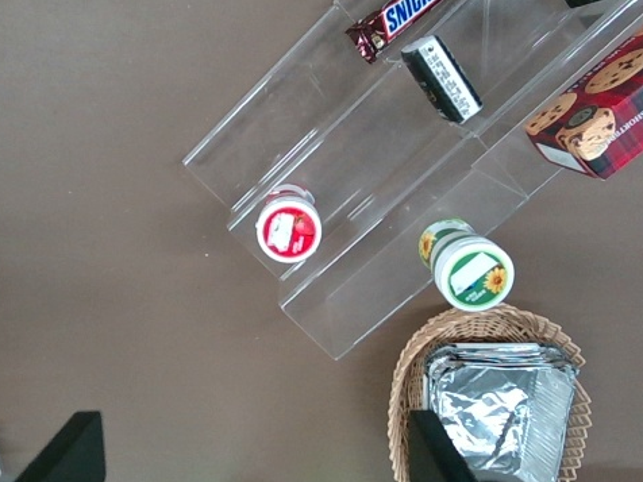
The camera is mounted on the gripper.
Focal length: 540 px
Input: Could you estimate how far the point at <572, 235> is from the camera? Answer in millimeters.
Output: roughly 625 mm
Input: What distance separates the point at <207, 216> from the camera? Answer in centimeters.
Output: roughly 60.0 cm
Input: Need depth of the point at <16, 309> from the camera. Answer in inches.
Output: roughly 24.6 in
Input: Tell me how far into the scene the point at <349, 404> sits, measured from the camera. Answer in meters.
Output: roughly 0.680 m
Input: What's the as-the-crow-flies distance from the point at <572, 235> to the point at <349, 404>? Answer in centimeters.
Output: roughly 33.1 cm
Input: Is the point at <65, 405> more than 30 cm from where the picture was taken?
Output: yes
